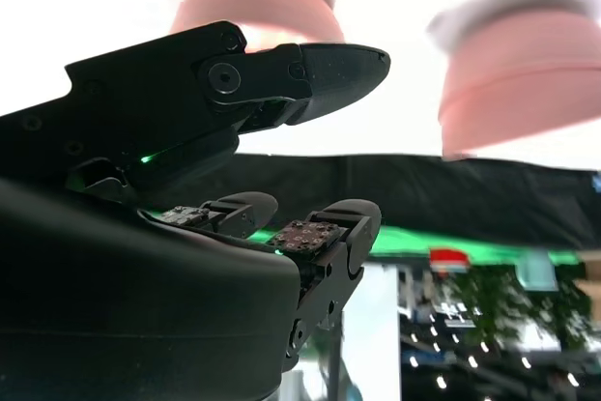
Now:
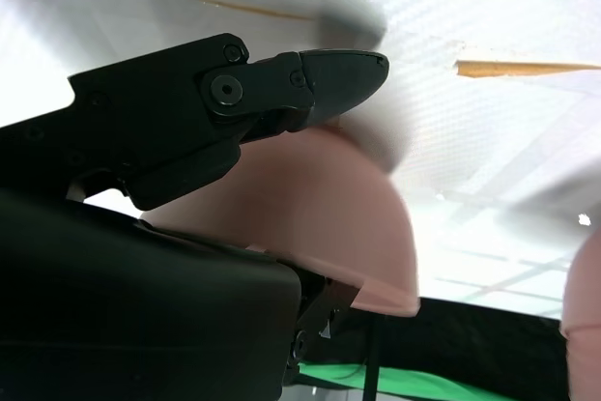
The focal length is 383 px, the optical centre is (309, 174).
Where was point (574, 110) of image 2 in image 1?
out of view
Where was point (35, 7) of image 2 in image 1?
out of view
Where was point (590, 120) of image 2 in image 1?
out of view
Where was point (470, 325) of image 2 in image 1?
[418, 187]
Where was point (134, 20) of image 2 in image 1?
out of view
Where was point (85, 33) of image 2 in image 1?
out of view
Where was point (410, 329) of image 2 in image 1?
[369, 197]
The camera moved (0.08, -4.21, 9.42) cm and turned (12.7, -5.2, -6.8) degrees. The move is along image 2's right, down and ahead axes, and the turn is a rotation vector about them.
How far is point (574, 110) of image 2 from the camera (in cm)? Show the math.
Same point in image 1: out of view, so can't triangulate
Depth by eye ≈ 14.0 cm
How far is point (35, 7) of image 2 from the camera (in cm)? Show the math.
Same point in image 1: out of view, so can't triangulate
Depth by eye ≈ 13.2 cm
